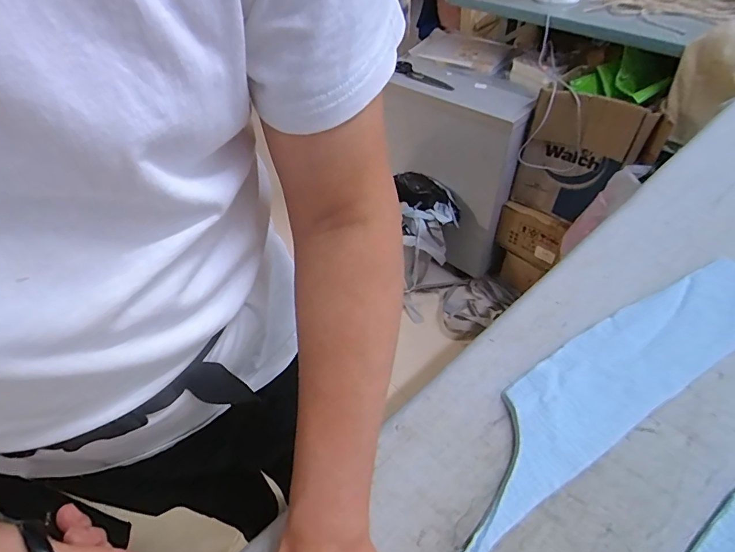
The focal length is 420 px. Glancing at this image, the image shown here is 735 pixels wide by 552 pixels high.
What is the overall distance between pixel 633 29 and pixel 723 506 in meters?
1.13

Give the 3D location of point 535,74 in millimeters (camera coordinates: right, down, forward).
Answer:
(500, -604, 1300)

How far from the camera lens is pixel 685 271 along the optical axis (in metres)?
0.49

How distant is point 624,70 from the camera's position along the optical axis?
3.880 ft

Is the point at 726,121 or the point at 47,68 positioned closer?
the point at 47,68

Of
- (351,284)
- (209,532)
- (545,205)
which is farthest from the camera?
(545,205)

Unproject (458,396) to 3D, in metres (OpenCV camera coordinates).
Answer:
(0.083, 0.112, 0.389)

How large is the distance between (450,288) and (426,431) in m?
1.17

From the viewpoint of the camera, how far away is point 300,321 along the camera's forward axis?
0.30 meters

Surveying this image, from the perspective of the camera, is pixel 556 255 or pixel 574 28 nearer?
pixel 556 255

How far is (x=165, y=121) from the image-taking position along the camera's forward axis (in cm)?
15.5

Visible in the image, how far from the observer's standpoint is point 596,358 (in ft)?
1.33

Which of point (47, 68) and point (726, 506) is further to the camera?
point (726, 506)

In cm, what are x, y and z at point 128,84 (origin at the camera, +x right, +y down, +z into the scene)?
(-8.3, -6.6, 14.0)

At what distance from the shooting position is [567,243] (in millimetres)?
1203

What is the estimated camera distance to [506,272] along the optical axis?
1.43 m

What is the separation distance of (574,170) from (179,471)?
1.15 m

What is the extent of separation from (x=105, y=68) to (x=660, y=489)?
1.457 feet

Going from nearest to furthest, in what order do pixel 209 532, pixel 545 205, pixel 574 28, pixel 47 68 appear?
pixel 47 68
pixel 209 532
pixel 545 205
pixel 574 28

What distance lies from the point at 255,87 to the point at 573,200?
1.15 metres

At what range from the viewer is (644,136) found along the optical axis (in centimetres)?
114.5

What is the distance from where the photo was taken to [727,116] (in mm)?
668

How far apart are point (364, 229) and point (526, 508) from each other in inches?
9.66
